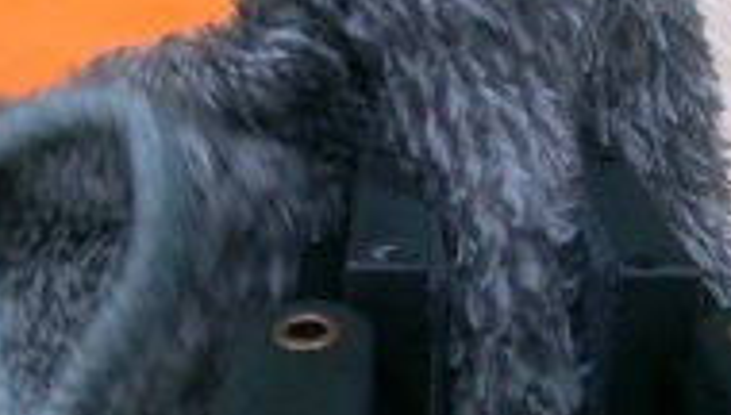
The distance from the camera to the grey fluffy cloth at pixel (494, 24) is 86 millimeters.
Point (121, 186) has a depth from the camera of 96 millimeters.
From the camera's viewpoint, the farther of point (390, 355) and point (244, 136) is point (244, 136).
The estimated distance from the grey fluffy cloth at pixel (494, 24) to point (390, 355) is 36 millimeters.
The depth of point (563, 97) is 89 millimeters.
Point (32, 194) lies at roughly 106 millimeters from the camera.
